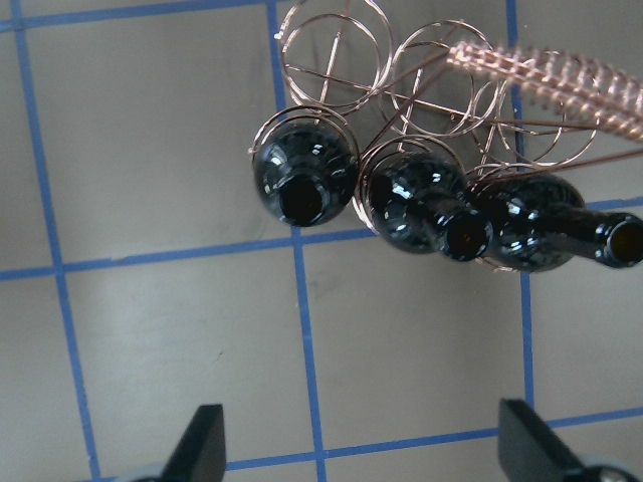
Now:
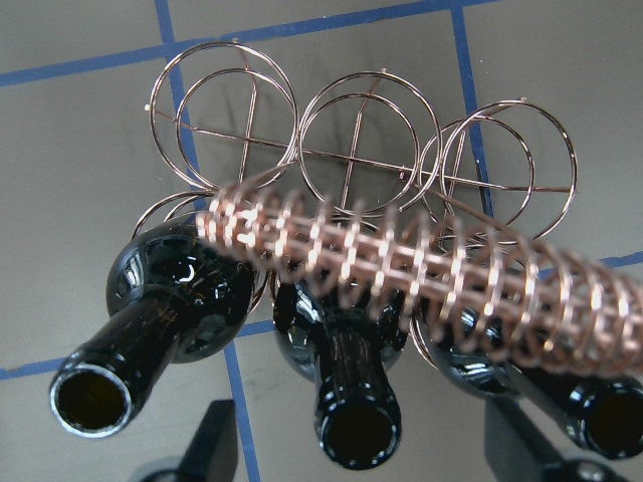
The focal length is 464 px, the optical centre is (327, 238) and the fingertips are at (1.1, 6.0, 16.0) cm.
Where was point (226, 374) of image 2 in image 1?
[294, 275]
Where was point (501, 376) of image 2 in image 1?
[540, 246]
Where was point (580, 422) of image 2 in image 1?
[602, 245]
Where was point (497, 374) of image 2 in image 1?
[537, 245]
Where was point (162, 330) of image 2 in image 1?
[318, 183]
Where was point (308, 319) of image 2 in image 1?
[402, 197]
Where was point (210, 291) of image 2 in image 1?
[334, 171]
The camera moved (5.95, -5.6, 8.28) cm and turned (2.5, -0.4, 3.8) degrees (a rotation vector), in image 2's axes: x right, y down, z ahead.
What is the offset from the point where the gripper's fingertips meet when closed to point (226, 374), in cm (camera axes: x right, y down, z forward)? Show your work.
Match in image 1: (294, 275)
Lens distortion: small
Corrected for the turn = (294, 275) rotated by (-2.5, 0.4, -3.8) degrees = (300, 297)
Parallax in y = 297 − 374 = -77 px
Pixels from centre = 297 − 238 = 59 px
Depth = (focal length × move down − pixels from centre × move ahead) ÷ parallax = (464 × (-5.6) − 59 × 8.28) ÷ (-77) = (-2598.4 − 488.52) ÷ (-77) = -3086.92 ÷ (-77) = 40.1 cm
Right of the camera = (x − centre x) × depth ÷ focal length = (226 − 327) × 40.1 ÷ 464 = -8.7 cm
Down from the camera = (y − centre y) × depth ÷ focal length = (374 − 238) × 40.1 ÷ 464 = 11.8 cm
Offset = (right, down, depth) − fingertips = (-8.7, 11.8, 40.1) − (1.1, 6.0, 16.0) = (-9.8, 5.8, 24.1) cm
Between the fingers? no
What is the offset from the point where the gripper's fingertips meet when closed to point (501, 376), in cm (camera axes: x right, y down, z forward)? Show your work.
Match in image 1: (540, 246)
Lens distortion: small
Corrected for the turn = (540, 246) rotated by (-2.5, 0.4, -3.8) degrees = (545, 252)
Parallax in y = 252 − 376 = -124 px
Pixels from centre = 252 − 238 = 14 px
Depth = (focal length × move down − pixels from centre × move ahead) ÷ parallax = (464 × (-5.6) − 14 × 8.28) ÷ (-124) = (-2598.4 − 115.92) ÷ (-124) = -2714.32 ÷ (-124) = 21.9 cm
Right of the camera = (x − centre x) × depth ÷ focal length = (501 − 327) × 21.9 ÷ 464 = 8.2 cm
Down from the camera = (y − centre y) × depth ÷ focal length = (376 − 238) × 21.9 ÷ 464 = 6.5 cm
Offset = (right, down, depth) − fingertips = (8.2, 6.5, 21.9) − (1.1, 6.0, 16.0) = (7.1, 0.5, 5.9) cm
Between the fingers? no
